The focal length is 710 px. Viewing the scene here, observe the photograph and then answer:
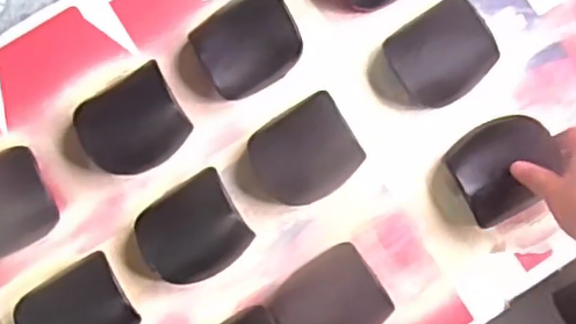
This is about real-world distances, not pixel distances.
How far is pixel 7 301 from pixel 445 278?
403 millimetres

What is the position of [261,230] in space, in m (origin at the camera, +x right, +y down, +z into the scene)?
(-0.024, 0.063, 0.657)

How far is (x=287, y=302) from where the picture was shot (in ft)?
2.023

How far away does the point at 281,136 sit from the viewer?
652mm

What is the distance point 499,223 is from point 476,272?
5.0 cm

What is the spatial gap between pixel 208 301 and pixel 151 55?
0.787ft

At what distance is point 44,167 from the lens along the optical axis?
0.661 metres

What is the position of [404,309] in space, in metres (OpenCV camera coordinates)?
(0.107, 0.135, 0.652)

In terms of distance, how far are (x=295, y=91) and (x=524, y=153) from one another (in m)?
0.217

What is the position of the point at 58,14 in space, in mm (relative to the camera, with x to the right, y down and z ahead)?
(-221, -142, 689)

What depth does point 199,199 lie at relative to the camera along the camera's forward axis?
0.625 metres

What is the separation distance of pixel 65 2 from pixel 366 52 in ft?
0.969

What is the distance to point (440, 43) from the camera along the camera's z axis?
2.170 feet

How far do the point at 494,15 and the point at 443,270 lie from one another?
25.2 cm

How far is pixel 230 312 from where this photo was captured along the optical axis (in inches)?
25.65

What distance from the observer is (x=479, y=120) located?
2.180 feet

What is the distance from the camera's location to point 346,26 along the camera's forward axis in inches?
27.17

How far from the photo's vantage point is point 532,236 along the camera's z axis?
657 mm
